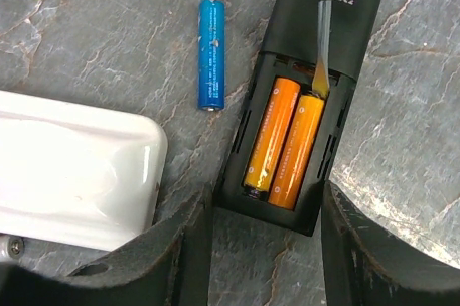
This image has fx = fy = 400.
**The gripper is over the dark blue battery at (211,8) and must go to the orange battery at (294,159). Which way across the image should it move, right or left?**
Right

**Shove the orange battery at (294,159) toward the dark blue battery at (211,8): does it go right or left in this picture?**
Left

